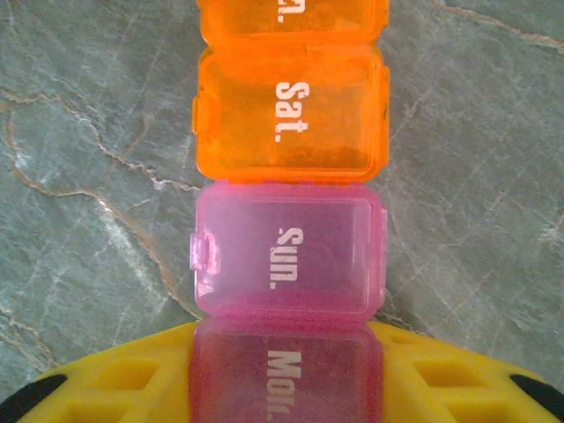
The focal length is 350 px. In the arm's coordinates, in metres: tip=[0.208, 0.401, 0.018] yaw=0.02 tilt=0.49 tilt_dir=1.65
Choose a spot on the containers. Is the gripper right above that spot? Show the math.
Containers: pixel (290, 246)
Spot straight below the gripper: (286, 338)
Offset right in the image ≈ 0.002 m
Offset up in the image ≈ 0.027 m
Image right, in the arm's axes = (cos(yaw), sin(yaw)) = (cos(0.02), sin(0.02)) = (1.000, 0.020)
Image up, in the arm's axes = (-sin(yaw), cos(yaw)) = (-0.020, 1.000)
Move = offset right × image right + offset up × image up = 0.002 × (1.000, 0.020) + 0.027 × (-0.020, 1.000) = (0.001, 0.027) m
Goal = tip + move = (0.208, 0.401) + (0.001, 0.027) = (0.209, 0.428) m
Distance to move = √(0.001² + 0.027²) = 0.027 m
Lined up (within 0.02 m)? 0.027 ≥ 0.02, so no
